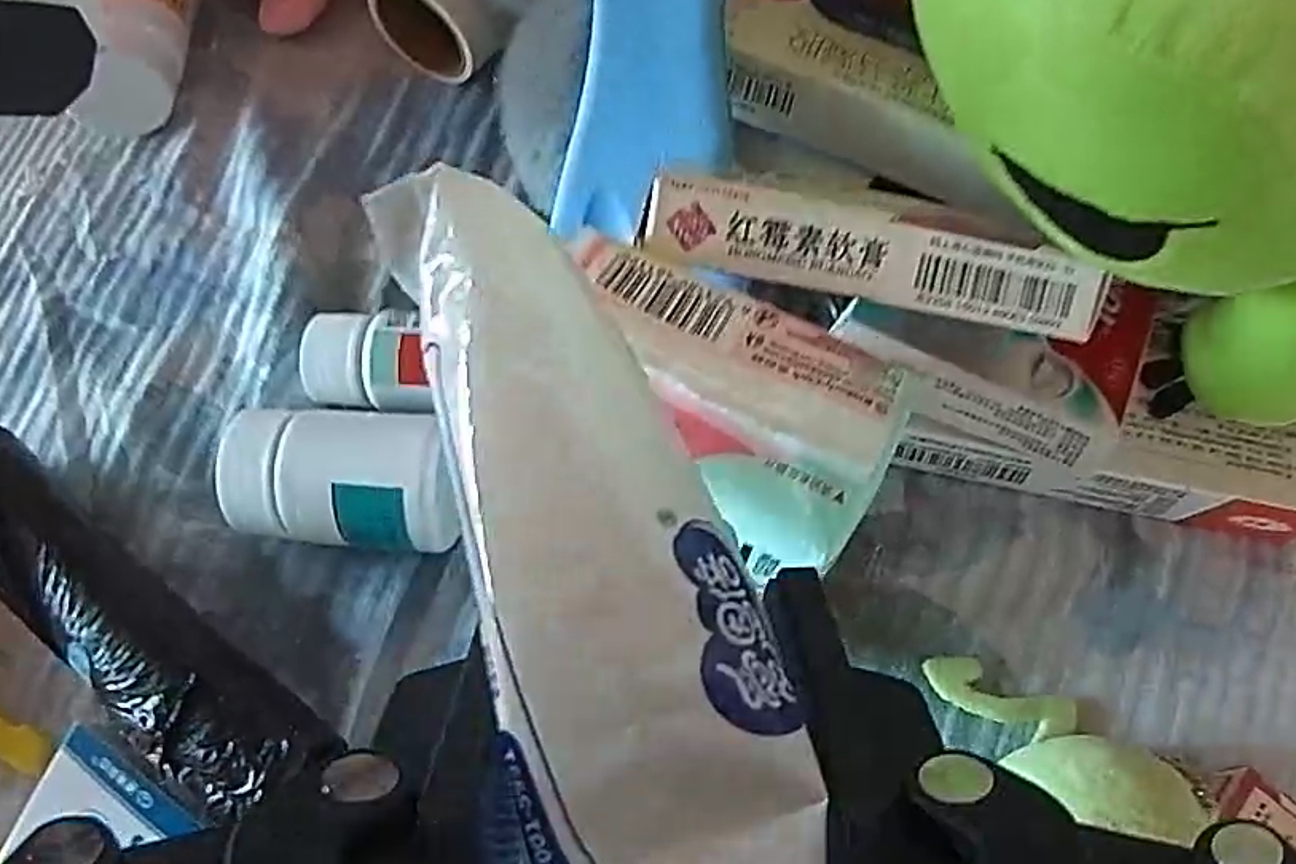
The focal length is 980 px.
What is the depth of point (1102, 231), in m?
0.163
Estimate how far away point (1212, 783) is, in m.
0.201
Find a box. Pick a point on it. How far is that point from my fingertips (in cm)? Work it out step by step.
Where the fingertips would meet: pixel (655, 613), depth ~ 12.9 cm
Box: pixel (883, 247), depth ~ 19.4 cm
Ahead = object depth - fingertip depth = 19.4 - 12.9 = 6.5 cm
Right of the fingertips ~ 4.7 cm
Down from the fingertips ~ -5.6 cm
Total distance = sqrt(ahead**2 + right**2 + down**2) = sqrt(6.5**2 + 4.7**2 + (-5.6)**2) = 9.8 cm
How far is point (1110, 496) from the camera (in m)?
0.234
